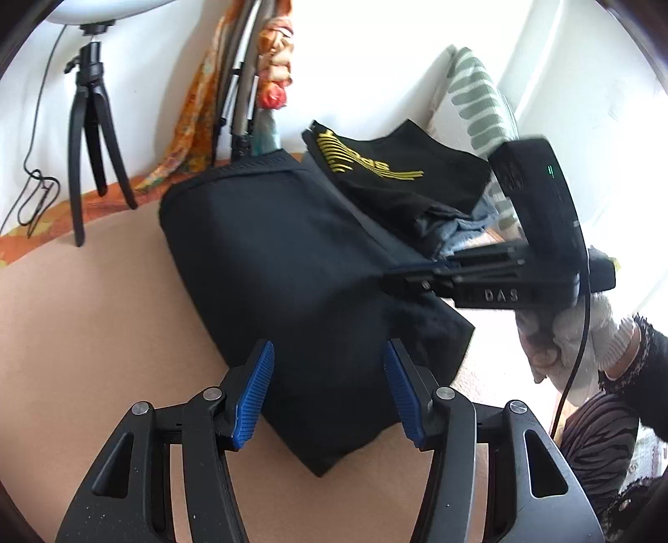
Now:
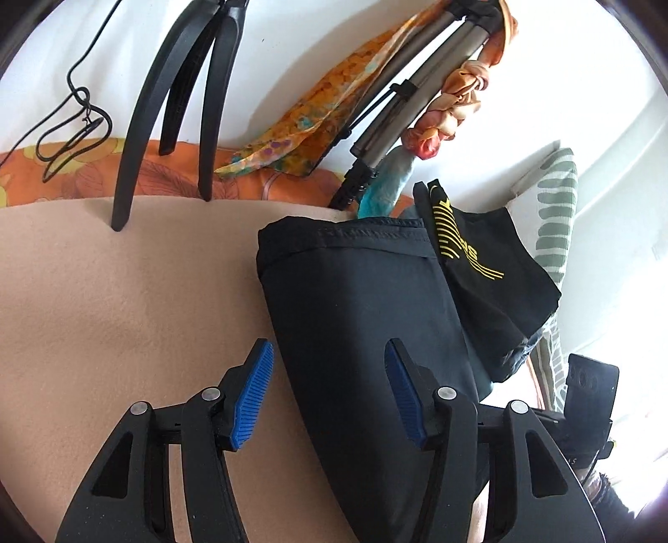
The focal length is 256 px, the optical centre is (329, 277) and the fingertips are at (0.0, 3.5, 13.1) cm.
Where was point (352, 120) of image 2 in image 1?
[221, 111]
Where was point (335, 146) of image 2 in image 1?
[220, 136]
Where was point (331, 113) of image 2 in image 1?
[201, 113]
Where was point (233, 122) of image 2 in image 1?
[143, 155]
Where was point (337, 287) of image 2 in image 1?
[208, 211]
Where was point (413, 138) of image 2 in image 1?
[258, 97]
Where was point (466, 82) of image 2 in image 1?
[269, 37]
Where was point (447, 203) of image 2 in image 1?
[328, 133]
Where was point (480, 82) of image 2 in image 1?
[283, 31]
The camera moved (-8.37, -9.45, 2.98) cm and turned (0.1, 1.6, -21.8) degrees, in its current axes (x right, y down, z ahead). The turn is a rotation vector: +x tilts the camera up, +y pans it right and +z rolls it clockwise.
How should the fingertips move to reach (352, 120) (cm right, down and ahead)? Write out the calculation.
Match in image 1: (221, 111)
Lens distortion: too large to triangulate
Depth: about 23.0 cm
Right of the camera: about 2.4 cm
Down from the camera: about -16.4 cm
Offset = (right, down, depth) - fingertips = (2.4, -16.4, 23.0) - (0.0, 3.5, 13.1) = (2.4, -19.9, 9.9) cm
Between the fingers? no
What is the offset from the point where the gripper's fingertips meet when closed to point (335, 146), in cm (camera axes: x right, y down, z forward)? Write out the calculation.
Match in image 1: (220, 136)
Lens distortion: too large to triangulate
Depth: about 27.0 cm
Right of the camera: about 0.8 cm
Down from the camera: about -15.3 cm
Offset = (right, down, depth) - fingertips = (0.8, -15.3, 27.0) - (0.0, 3.5, 13.1) = (0.8, -18.8, 13.9) cm
Between the fingers? no
